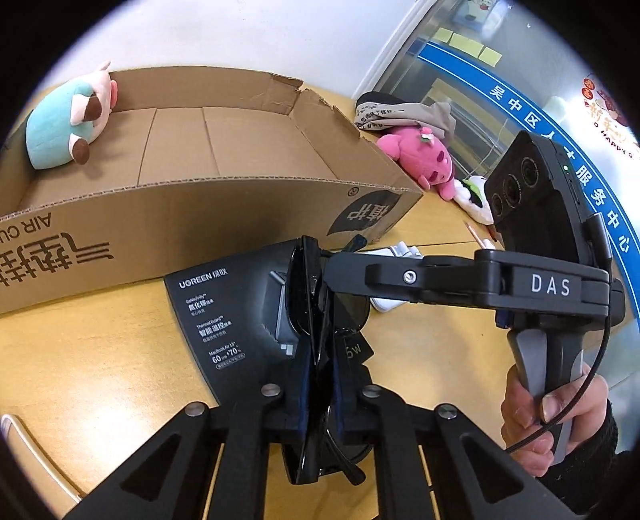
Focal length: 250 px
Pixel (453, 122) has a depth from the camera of four hundred eighty-seven millimetres.
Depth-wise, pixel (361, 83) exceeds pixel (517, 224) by six hundred sixty-one millimetres.
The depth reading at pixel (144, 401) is one hundred seven millimetres.
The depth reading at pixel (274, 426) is sixty-five millimetres.
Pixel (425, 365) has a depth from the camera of two hundred nineteen millimetres.
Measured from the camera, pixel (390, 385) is one hundred ninety-one millimetres away.
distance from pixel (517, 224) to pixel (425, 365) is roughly one hundred sixty millimetres
